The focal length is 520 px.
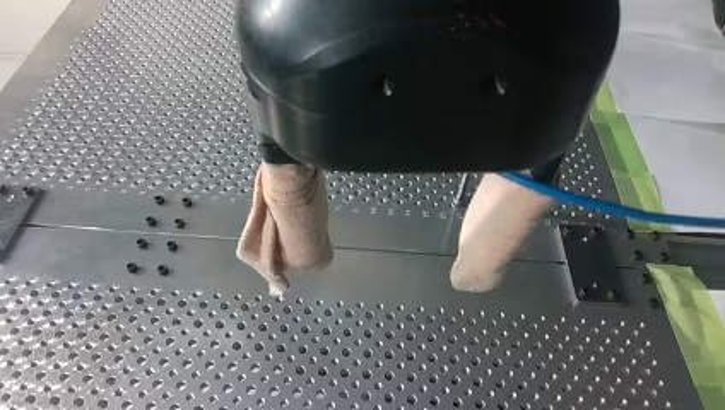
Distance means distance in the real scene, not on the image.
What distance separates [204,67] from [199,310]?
0.393m

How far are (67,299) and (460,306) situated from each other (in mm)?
380

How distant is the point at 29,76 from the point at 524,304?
700 millimetres

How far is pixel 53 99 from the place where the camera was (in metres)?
0.677

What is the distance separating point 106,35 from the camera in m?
0.774

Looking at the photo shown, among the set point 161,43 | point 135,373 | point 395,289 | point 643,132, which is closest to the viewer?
point 135,373

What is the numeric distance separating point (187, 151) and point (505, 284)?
15.91 inches

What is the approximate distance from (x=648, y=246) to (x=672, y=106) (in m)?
0.292

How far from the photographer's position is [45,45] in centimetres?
75.0

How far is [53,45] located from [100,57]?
0.255 feet

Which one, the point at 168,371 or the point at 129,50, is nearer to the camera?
the point at 168,371

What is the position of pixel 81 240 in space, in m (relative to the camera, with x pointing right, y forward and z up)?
(-0.298, 0.541, -0.020)

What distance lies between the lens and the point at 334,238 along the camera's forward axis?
0.563 m

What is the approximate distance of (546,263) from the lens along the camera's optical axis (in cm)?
56.2

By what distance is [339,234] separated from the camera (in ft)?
1.861

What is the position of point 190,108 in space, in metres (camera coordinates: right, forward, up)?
(-0.233, 0.683, 0.148)

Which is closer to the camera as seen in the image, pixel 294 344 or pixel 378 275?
pixel 294 344

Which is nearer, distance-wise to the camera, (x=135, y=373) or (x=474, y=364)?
(x=135, y=373)

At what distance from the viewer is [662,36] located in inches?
34.80

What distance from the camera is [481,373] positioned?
1.564 ft

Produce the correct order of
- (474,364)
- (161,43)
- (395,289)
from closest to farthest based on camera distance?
1. (474,364)
2. (395,289)
3. (161,43)

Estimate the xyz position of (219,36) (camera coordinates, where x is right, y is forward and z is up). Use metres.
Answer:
(-0.225, 0.789, 0.280)

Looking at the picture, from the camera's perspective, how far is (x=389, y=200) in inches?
23.77
